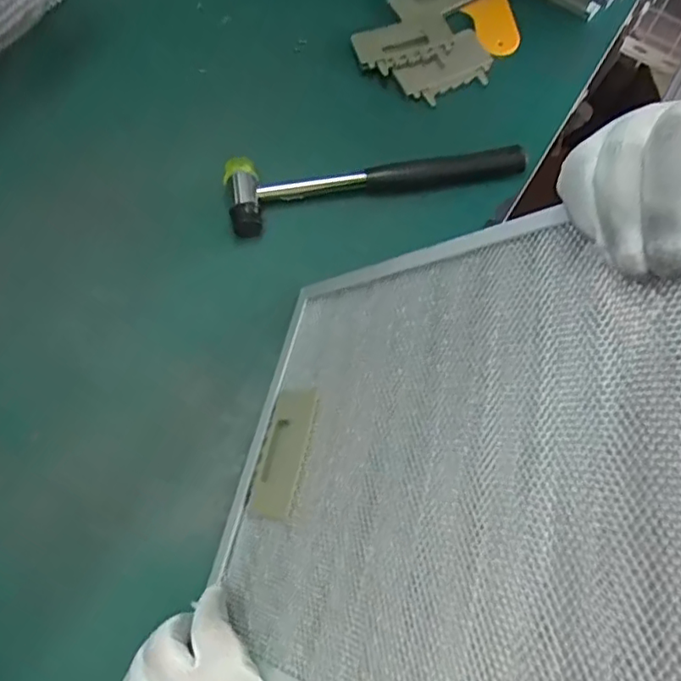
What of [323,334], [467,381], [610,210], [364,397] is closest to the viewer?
[610,210]

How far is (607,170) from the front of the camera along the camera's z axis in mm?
247

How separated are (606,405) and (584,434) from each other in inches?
0.61

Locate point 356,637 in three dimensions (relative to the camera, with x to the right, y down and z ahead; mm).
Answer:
(8, 147, 306)

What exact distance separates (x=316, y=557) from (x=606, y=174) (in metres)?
0.249

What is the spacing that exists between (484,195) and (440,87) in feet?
0.354

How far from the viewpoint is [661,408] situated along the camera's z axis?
251mm

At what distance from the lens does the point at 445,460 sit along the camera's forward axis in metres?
0.308

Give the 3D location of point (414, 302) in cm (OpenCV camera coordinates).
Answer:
(4.4, -2.2, 36.6)

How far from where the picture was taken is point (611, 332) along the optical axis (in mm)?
259

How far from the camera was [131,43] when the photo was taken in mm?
575

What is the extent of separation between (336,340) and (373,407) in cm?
6.8

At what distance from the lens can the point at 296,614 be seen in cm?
34.2

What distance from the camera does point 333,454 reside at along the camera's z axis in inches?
14.88

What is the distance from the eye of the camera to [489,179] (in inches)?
19.83

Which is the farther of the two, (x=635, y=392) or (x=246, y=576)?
(x=246, y=576)

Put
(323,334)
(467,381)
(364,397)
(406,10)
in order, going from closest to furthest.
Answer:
1. (467,381)
2. (364,397)
3. (323,334)
4. (406,10)

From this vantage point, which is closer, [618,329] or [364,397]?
[618,329]

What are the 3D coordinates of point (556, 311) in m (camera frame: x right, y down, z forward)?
(0.099, -0.013, 0.283)

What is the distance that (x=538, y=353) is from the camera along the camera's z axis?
0.285 m

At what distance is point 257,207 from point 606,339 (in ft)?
0.977

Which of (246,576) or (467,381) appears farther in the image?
(246,576)
